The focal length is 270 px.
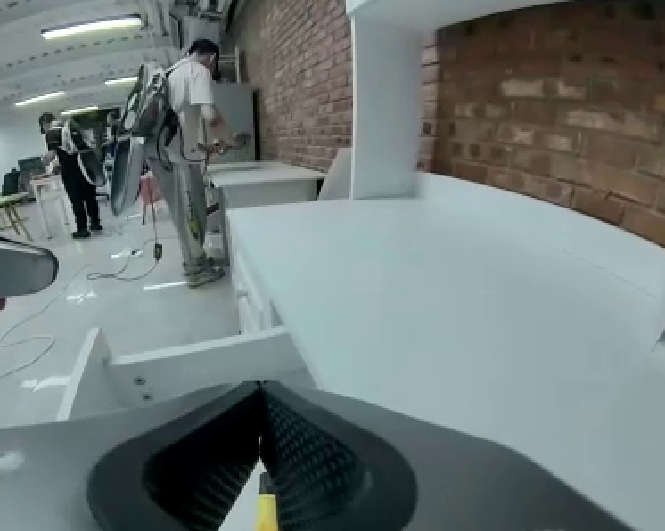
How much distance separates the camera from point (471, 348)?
247 mm

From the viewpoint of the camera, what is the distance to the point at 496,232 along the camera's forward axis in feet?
1.864

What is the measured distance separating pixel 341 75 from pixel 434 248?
1.172 m

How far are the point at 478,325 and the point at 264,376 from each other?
26.8 cm

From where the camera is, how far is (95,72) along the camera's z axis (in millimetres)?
2907

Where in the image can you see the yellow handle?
(264, 517)

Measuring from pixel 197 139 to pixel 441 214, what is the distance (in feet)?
4.360

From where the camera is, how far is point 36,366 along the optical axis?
0.835 metres

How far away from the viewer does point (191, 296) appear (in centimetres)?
159.9

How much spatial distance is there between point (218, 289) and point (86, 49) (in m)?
5.168

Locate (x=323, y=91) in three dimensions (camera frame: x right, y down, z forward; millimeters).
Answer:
(-13, -970, 1367)

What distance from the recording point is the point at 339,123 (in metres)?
1.320

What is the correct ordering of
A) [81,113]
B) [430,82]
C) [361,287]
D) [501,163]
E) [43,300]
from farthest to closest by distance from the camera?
1. [81,113]
2. [43,300]
3. [430,82]
4. [501,163]
5. [361,287]

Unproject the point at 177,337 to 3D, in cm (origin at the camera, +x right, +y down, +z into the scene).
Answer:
(-80.7, 39.6, 124.9)

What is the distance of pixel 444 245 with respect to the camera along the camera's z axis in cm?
48.8

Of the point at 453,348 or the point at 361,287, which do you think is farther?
the point at 361,287

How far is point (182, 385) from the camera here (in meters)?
0.287

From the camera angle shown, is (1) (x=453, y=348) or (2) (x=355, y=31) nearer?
(1) (x=453, y=348)
